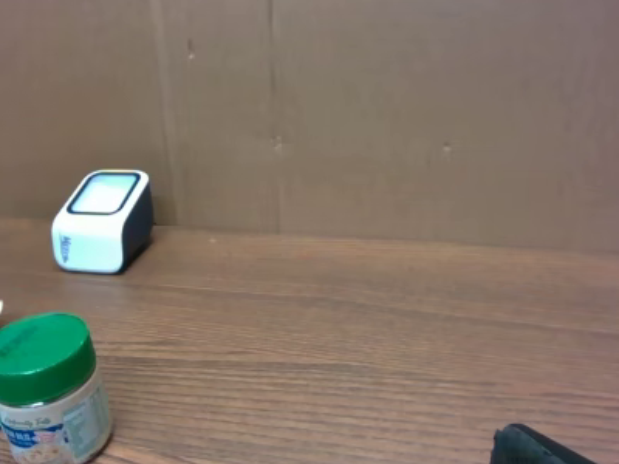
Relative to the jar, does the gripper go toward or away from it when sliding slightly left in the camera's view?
Toward.
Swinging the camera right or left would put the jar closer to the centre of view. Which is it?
Left.
